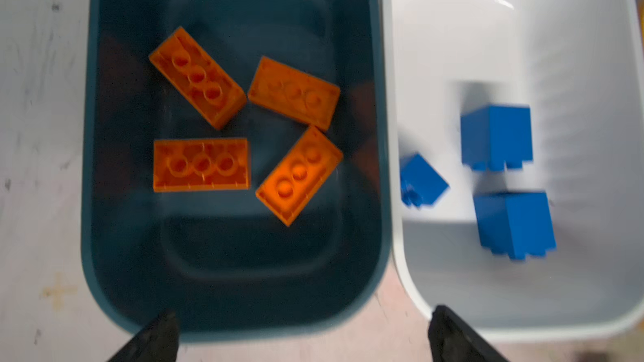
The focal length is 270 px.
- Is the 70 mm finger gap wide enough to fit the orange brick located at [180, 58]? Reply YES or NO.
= YES
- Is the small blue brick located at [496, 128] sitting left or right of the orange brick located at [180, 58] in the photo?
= right
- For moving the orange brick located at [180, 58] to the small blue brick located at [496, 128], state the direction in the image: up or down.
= down
